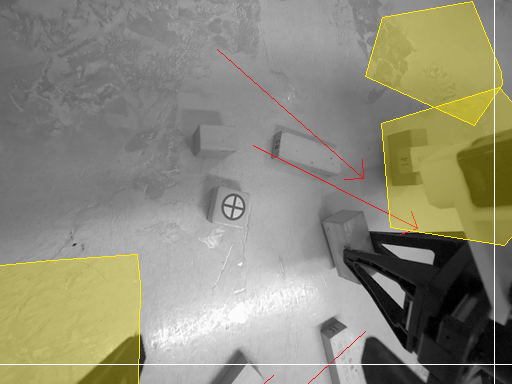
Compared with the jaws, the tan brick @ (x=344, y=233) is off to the right.
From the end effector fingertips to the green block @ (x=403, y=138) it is 281 millimeters.
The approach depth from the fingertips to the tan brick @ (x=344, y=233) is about 120 millimeters.
